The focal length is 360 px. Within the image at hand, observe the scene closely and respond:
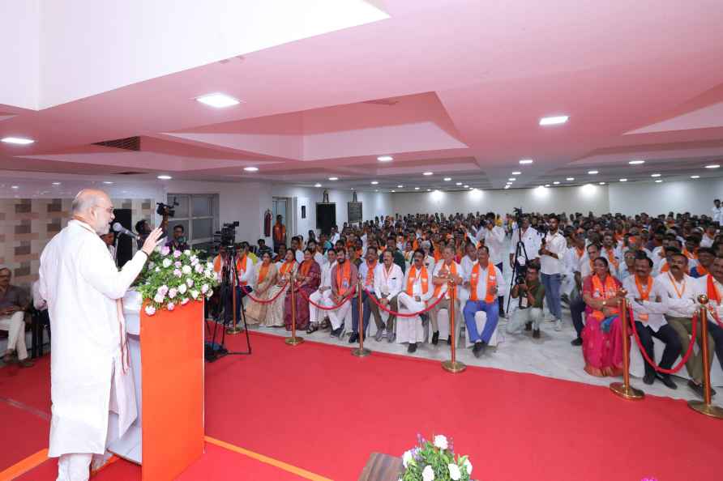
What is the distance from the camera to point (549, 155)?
24.0 ft

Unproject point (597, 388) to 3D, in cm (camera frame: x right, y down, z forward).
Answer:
(291, 182, 440)

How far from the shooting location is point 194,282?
9.93 feet

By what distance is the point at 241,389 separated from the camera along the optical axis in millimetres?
4547

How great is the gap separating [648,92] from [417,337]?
4.38 meters

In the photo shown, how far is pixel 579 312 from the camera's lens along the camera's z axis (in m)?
5.83

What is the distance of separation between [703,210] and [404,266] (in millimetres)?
22203

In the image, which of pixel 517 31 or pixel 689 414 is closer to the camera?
pixel 517 31

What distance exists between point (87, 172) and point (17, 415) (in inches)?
253

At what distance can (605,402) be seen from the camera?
4.08 metres

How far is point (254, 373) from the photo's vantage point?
5.00 m

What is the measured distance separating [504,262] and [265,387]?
32.7 feet

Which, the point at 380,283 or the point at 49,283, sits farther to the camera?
the point at 380,283

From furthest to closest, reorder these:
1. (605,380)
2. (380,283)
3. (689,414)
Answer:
(380,283), (605,380), (689,414)

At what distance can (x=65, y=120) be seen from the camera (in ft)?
11.9

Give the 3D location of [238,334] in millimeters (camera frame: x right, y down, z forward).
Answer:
(-2326, 1773, 6770)

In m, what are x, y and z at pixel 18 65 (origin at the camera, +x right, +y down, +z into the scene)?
(-2.94, -1.50, 3.06)

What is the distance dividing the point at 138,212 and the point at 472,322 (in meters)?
9.25

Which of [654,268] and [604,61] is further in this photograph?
[654,268]

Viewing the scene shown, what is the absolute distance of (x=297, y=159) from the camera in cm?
703

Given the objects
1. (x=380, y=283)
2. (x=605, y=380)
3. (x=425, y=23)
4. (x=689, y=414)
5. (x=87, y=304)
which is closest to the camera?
(x=425, y=23)

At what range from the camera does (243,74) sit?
2.56 m

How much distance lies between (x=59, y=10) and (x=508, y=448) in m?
5.67
